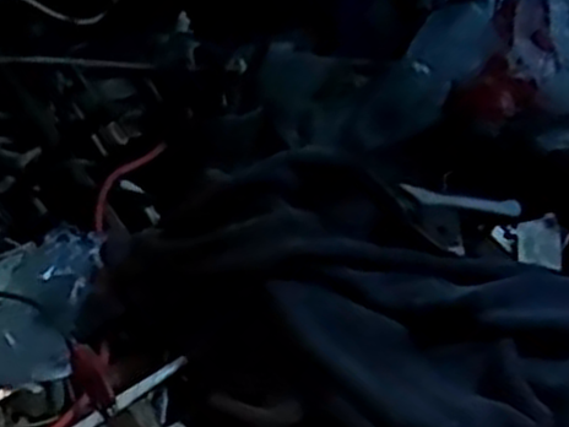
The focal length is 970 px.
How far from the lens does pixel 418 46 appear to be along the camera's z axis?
90.3cm

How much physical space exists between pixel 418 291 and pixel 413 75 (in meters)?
0.318

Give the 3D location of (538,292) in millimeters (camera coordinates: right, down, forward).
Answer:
(148, 46, 573)

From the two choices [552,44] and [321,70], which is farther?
[321,70]

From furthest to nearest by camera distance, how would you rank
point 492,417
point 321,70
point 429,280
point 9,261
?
point 321,70, point 9,261, point 429,280, point 492,417

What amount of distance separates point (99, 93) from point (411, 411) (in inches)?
16.50

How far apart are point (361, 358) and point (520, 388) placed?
0.286 feet

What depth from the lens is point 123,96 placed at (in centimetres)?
81.2

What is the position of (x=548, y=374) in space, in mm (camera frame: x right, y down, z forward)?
(145, 89, 542)

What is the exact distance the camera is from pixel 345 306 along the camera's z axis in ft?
1.819

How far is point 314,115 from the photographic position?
0.819m

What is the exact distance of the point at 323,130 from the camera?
828 mm

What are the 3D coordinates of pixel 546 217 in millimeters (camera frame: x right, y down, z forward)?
(182, 3, 689)

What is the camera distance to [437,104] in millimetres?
845

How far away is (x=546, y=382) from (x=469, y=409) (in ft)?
0.156

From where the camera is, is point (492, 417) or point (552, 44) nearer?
point (492, 417)

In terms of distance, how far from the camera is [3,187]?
0.684 m

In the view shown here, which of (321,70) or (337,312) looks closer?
(337,312)

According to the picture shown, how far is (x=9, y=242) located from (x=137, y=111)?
0.631 feet

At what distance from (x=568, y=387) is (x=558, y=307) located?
0.049 meters

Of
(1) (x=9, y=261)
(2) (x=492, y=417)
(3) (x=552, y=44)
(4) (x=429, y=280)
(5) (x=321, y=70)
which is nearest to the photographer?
(2) (x=492, y=417)

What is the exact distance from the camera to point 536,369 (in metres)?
0.545

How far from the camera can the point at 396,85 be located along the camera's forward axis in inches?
34.10
